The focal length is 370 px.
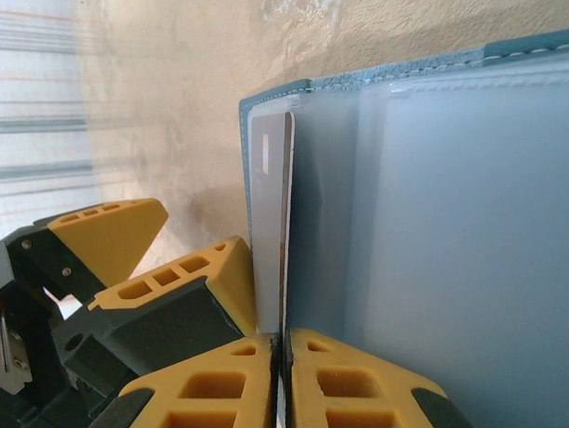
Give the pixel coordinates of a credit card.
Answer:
(269, 226)

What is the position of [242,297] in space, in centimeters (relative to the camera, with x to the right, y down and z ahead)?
(-1.6, 3.2, 13.8)

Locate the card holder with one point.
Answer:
(449, 226)

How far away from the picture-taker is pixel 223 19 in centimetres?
14.9

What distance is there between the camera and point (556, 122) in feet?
0.201

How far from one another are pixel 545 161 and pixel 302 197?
0.061m

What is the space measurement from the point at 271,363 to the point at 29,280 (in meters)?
0.164

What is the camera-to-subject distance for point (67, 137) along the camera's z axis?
58.5 centimetres

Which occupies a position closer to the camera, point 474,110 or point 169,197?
point 474,110

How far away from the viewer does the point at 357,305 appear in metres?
0.104

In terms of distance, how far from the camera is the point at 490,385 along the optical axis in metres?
0.079

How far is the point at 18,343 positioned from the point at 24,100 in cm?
54.7

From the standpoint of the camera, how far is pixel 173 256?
27.1cm

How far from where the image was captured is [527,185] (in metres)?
0.067

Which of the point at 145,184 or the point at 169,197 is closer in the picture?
the point at 169,197

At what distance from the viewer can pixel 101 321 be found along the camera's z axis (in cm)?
11.1

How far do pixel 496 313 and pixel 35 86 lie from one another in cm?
66.5

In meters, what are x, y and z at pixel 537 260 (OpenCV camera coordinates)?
(0.047, 0.009, 0.068)

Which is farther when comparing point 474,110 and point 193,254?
point 193,254
